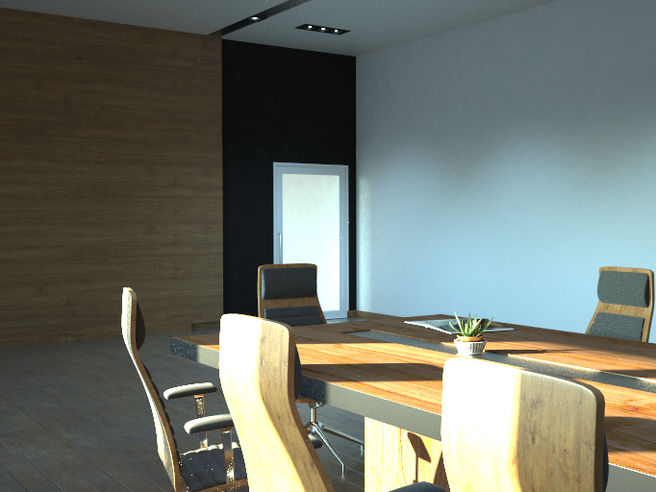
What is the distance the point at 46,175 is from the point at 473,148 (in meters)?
4.92

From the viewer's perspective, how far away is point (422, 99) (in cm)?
1084

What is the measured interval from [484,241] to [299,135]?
3149mm

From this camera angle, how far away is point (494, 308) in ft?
32.2

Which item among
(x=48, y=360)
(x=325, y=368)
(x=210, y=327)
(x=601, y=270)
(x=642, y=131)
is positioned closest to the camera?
(x=325, y=368)

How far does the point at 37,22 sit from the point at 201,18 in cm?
179

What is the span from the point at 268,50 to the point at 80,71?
2.56 meters

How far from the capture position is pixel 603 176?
8.44 metres

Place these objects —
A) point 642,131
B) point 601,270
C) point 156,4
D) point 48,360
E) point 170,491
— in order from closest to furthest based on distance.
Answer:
point 170,491, point 601,270, point 642,131, point 48,360, point 156,4

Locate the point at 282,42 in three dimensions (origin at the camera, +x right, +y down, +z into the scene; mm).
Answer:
(-595, -2664, 11188)

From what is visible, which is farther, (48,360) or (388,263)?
(388,263)

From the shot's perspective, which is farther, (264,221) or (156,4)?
(264,221)

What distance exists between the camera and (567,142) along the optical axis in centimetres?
884

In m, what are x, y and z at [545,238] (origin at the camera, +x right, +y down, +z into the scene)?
(2.36, -0.08, 9.11)

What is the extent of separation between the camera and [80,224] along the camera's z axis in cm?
997

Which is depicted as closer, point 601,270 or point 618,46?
point 601,270

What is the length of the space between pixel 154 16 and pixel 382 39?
9.55 ft

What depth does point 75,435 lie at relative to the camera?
18.3 feet

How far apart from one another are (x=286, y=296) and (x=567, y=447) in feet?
12.6

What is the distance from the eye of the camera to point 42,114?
971cm

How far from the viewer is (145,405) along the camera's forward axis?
6450 mm

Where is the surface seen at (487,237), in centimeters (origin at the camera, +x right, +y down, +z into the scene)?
(186, -10, 989)

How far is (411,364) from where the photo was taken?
3460 millimetres
